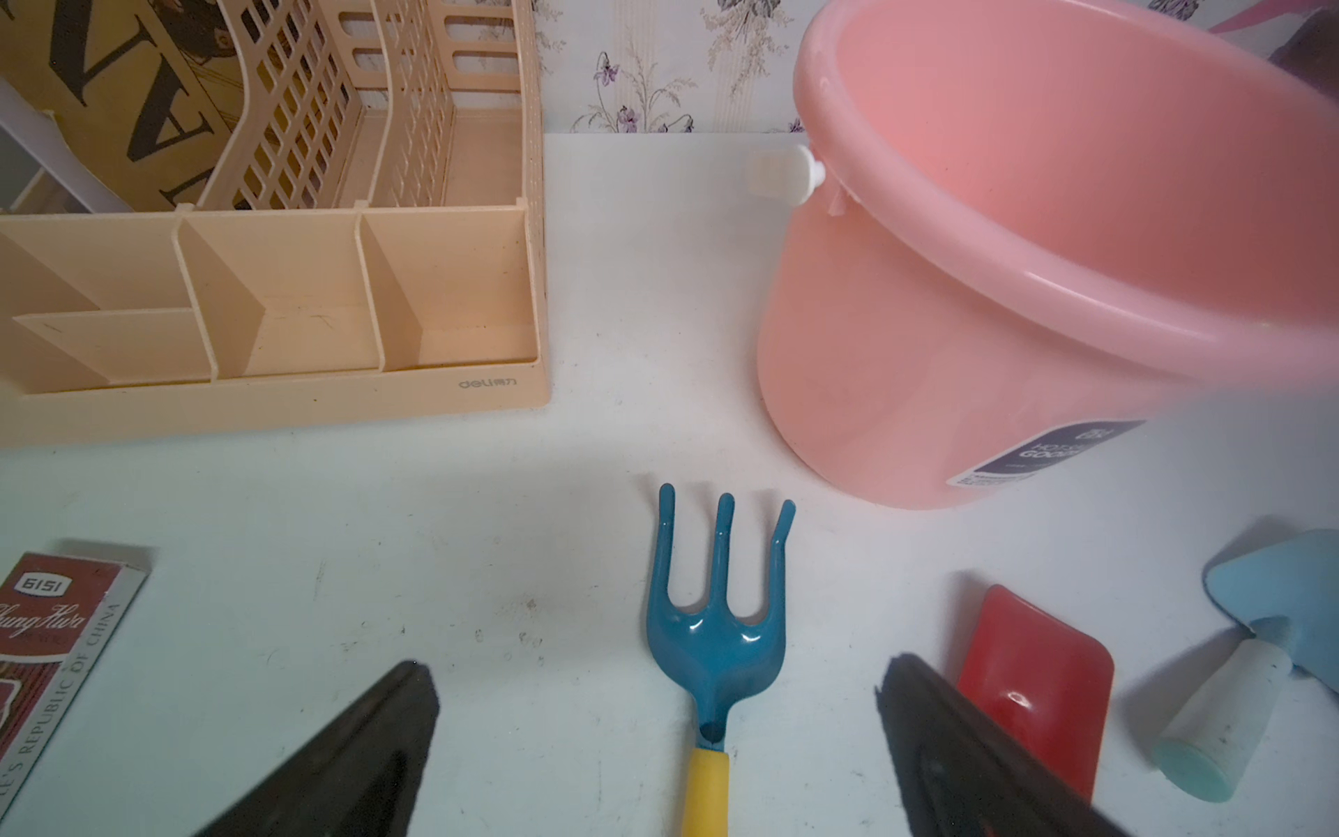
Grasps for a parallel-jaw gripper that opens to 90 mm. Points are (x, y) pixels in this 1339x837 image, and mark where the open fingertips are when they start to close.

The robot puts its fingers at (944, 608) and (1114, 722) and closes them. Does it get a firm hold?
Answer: Yes

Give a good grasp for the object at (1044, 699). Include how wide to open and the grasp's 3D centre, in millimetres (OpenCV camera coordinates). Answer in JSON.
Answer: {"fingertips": [[942, 626], [1111, 730]], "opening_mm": 86, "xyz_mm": [187, 127, 241]}

